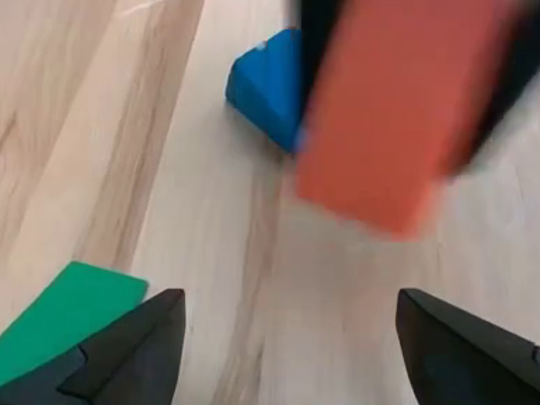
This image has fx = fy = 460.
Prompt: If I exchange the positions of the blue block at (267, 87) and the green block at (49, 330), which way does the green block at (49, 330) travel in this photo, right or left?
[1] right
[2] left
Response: [1] right

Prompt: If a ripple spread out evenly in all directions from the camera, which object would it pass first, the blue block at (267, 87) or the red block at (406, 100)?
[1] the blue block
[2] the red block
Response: [2] the red block

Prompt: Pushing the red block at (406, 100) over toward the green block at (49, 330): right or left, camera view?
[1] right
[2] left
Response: [2] left

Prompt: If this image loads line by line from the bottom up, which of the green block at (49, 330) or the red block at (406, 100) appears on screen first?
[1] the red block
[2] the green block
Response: [2] the green block

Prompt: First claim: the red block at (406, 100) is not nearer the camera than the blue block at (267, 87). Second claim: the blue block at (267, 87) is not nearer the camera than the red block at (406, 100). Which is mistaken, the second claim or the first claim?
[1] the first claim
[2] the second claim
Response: [1] the first claim

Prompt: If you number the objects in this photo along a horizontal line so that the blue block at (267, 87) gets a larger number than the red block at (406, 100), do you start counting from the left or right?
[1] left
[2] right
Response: [2] right

